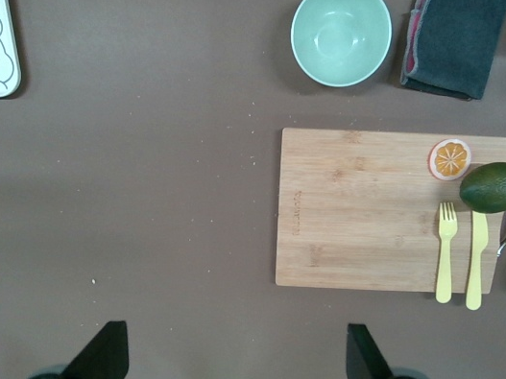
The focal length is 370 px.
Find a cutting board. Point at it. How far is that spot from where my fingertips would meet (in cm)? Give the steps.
Where the fingertips would meet: at (241, 332), depth: about 16.4 cm
Cutting board: at (360, 198), depth: about 53.0 cm
Ahead = object depth - fingertip depth = 53.0 - 16.4 = 36.6 cm
Right of the fingertips: about 14.6 cm
Down from the fingertips: about -5.9 cm
Total distance = sqrt(ahead^2 + right^2 + down^2) = sqrt(36.6^2 + 14.6^2 + (-5.9)^2) = 39.8 cm
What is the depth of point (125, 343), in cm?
14.7
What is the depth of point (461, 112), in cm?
50.9
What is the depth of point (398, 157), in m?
0.513
